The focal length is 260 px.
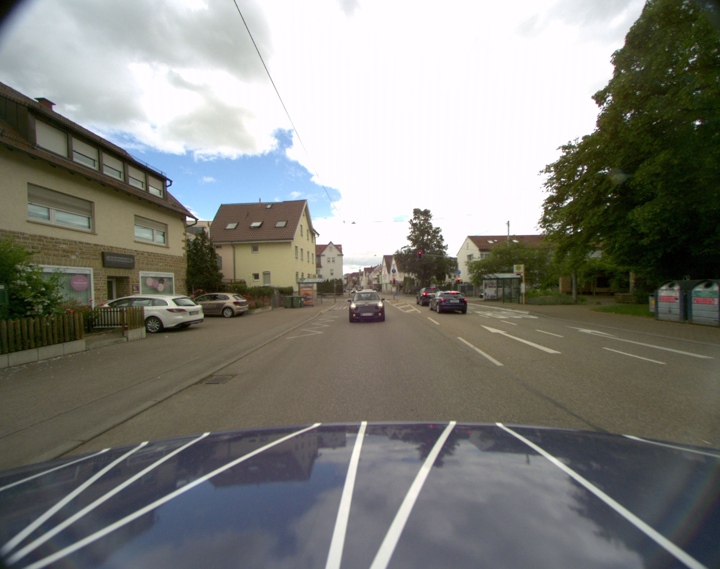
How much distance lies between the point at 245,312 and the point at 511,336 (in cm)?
1421

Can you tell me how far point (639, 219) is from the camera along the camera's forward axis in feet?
36.4

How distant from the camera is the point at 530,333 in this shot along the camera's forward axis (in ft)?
32.8

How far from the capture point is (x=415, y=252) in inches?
2110

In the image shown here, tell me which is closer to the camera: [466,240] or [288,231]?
[288,231]

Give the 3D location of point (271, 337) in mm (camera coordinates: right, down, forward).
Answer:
(-3340, 1998, 9930)

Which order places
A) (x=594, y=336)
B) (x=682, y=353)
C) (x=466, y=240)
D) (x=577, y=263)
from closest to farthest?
(x=682, y=353)
(x=594, y=336)
(x=577, y=263)
(x=466, y=240)

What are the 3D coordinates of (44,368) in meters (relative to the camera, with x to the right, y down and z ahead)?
(-7.23, 1.93, 6.10)

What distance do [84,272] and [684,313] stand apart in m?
24.8

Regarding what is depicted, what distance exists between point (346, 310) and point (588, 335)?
15264 mm

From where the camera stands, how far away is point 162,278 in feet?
53.8

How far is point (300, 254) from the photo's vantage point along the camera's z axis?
101 ft

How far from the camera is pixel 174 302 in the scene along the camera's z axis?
10.6m

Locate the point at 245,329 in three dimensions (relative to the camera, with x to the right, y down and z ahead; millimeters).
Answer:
(-5139, 2018, 11846)

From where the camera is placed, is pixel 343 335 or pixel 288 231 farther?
pixel 288 231

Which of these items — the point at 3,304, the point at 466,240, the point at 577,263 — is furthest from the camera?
the point at 466,240

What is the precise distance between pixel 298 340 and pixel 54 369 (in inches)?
227

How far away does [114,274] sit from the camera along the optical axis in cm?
1334

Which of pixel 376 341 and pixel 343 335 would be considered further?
pixel 343 335

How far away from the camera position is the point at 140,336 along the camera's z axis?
28.9 ft

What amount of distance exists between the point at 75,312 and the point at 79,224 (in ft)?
19.9

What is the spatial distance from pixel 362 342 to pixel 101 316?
9.40 meters

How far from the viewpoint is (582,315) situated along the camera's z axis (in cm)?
1462
